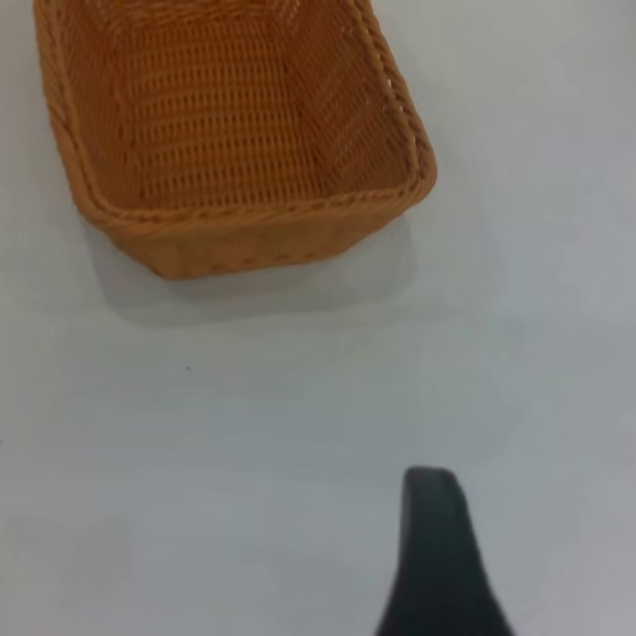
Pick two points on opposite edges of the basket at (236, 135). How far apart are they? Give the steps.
Physical span ≈ 19.9 cm
Edge pixels: (57, 139), (427, 139)
Apparent span = 427 - 57 = 370 px
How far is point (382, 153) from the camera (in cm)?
47.7
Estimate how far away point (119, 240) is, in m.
0.413
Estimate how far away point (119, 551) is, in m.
0.417
